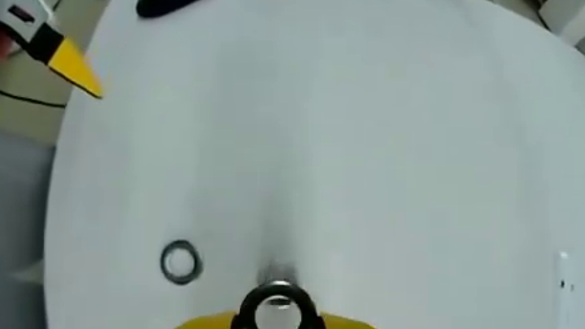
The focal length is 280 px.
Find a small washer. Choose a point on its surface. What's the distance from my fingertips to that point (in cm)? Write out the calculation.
Where the fingertips would meet: pixel (275, 323), depth ~ 12.5 cm
Small washer: pixel (181, 267), depth ~ 20.6 cm
Forward = object depth - fingertip depth = 20.6 - 12.5 = 8.1 cm
Right of the fingertips ~ -7.0 cm
Down from the fingertips ~ -0.6 cm
Total distance = sqrt(forward**2 + right**2 + down**2) = sqrt(8.1**2 + (-7.0)**2 + (-0.6)**2) = 10.7 cm
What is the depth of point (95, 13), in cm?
123.6
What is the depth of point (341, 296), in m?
0.198
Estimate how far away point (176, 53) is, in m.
0.259
